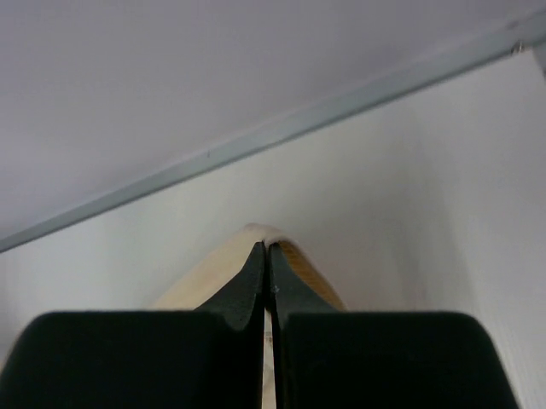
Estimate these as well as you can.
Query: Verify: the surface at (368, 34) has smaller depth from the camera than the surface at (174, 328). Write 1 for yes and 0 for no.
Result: 0
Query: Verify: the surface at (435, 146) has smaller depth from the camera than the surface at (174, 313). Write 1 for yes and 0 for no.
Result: 0
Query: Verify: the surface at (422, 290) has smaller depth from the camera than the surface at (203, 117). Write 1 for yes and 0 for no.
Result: 1
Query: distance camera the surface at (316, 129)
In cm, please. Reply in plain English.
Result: I'd estimate 37.0 centimeters.
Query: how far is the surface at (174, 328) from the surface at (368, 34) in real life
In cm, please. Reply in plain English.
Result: Best guess: 31.1 centimeters.
